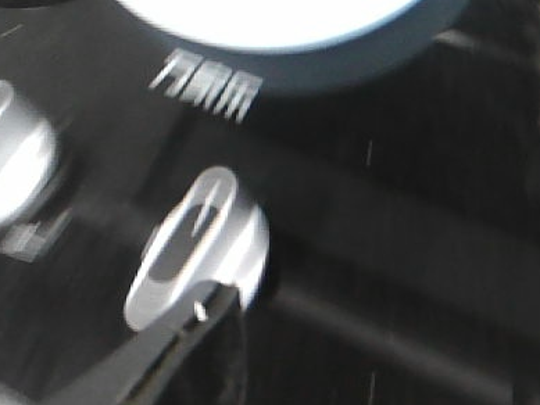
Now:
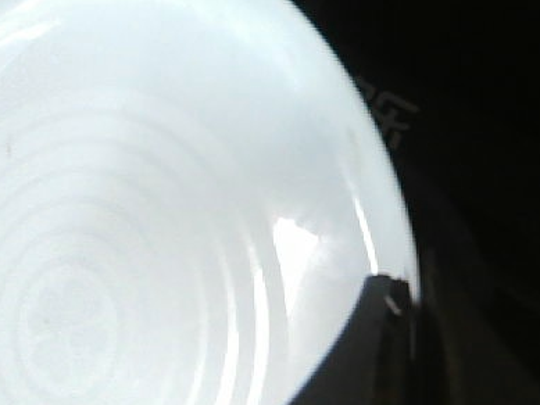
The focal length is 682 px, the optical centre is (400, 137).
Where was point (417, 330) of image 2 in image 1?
on the gripper
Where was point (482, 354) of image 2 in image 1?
on the gripper
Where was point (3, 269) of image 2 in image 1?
out of view
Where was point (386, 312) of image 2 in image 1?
on the gripper
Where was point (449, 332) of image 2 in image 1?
on the gripper
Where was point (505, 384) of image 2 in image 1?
on the gripper
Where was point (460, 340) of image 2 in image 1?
on the gripper
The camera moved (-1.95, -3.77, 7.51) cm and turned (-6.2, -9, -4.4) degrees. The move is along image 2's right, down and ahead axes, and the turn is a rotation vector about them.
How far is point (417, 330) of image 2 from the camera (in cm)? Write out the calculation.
Same point in image 1: it moves with the camera, so can't triangulate
Estimated depth ~ 10.0 cm
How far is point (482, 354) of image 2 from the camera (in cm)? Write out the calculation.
Same point in image 1: it moves with the camera, so can't triangulate
Estimated depth ~ 8.5 cm
